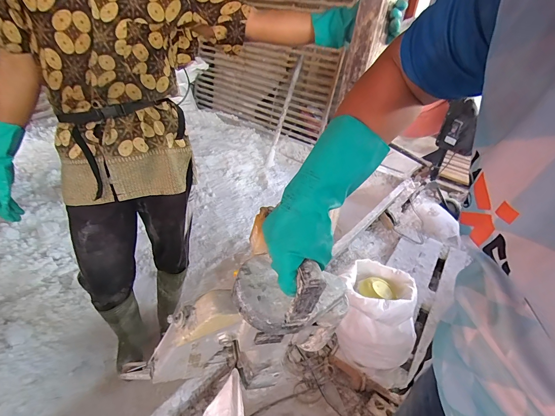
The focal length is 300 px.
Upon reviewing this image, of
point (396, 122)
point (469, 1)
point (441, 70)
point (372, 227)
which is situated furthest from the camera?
point (372, 227)

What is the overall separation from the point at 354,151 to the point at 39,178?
255.4 cm

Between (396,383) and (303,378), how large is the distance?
1.163 ft

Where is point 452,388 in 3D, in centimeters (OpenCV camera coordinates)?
(16.3, 16.9, 28.3)

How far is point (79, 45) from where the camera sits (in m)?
0.73

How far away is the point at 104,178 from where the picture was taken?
83.9 cm

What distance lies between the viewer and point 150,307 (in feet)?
4.84

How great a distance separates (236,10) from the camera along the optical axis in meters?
0.79

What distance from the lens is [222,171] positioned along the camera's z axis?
269.9cm

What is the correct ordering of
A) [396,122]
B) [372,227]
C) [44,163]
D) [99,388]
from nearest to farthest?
[396,122] < [99,388] < [372,227] < [44,163]

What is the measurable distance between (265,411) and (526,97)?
4.086 ft

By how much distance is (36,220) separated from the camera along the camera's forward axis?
181.1 cm

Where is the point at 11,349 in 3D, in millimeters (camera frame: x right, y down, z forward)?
(-1016, 540, 1159)

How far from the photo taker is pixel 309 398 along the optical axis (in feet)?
3.85

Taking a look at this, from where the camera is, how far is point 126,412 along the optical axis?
3.516ft

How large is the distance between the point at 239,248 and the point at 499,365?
1680mm

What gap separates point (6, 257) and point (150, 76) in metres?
1.38

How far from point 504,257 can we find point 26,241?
214.2 centimetres

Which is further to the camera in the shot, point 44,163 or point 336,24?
point 44,163

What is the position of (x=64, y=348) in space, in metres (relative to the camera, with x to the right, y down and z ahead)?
(-0.874, 0.575, 1.243)

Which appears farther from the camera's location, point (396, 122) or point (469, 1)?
point (396, 122)

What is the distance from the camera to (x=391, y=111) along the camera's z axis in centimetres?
40.2

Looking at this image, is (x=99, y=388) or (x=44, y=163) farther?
(x=44, y=163)
